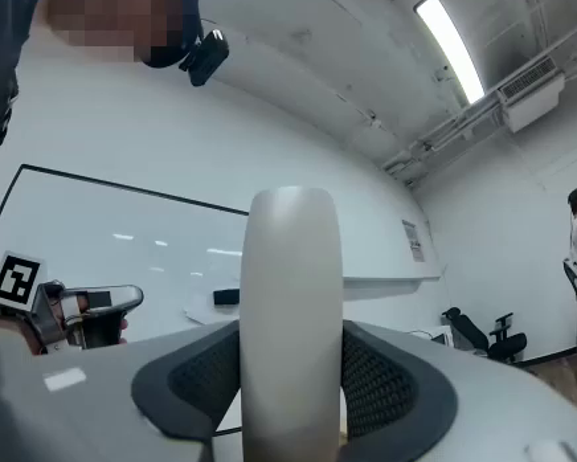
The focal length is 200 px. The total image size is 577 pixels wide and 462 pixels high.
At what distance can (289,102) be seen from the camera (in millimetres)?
1861

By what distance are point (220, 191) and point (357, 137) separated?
1.77 meters

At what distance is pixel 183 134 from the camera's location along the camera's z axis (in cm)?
109.9

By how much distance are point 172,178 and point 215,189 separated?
234mm

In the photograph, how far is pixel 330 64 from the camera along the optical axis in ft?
5.41

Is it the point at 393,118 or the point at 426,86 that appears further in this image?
the point at 393,118

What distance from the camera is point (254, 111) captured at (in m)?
1.61

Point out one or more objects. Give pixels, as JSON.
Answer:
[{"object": "handset", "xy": [291, 334]}]

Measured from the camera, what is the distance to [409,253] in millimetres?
2080

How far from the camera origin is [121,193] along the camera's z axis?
0.67 m

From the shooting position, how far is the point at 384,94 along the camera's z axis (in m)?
1.91

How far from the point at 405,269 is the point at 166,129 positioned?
2.38m

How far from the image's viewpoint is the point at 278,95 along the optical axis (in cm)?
179.3

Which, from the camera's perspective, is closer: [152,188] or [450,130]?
[152,188]

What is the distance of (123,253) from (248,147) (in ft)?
3.50

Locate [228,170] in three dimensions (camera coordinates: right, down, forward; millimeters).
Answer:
(-372, -375, 1181)

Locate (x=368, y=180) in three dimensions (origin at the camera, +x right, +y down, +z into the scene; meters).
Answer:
(0.959, -0.607, 2.254)

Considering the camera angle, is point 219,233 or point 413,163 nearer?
point 219,233
